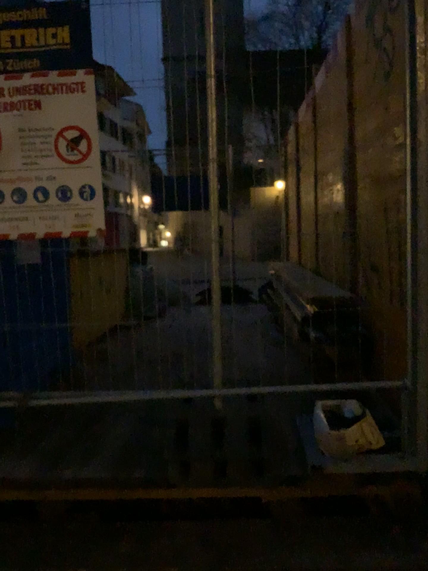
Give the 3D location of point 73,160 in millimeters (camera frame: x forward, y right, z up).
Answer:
(1814, -530, 451)

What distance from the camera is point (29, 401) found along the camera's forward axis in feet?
6.15

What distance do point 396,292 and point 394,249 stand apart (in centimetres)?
18

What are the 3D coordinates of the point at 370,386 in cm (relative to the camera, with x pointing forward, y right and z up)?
(183, 60, -41)

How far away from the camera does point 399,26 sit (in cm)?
188

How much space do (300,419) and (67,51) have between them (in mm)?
1783

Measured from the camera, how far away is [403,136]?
188 cm

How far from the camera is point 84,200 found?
184cm

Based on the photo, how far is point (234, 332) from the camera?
13.6 feet

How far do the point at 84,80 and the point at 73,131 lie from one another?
192 millimetres

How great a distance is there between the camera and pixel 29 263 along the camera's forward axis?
216 centimetres

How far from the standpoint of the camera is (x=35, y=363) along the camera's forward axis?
2352 mm

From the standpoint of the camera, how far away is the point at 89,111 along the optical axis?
1.80m

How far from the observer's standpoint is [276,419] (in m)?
2.31

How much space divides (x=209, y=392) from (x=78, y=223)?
0.84m

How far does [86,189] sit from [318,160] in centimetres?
278

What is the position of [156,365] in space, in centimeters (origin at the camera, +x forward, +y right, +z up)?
(336, -40, -61)

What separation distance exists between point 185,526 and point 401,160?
1711mm
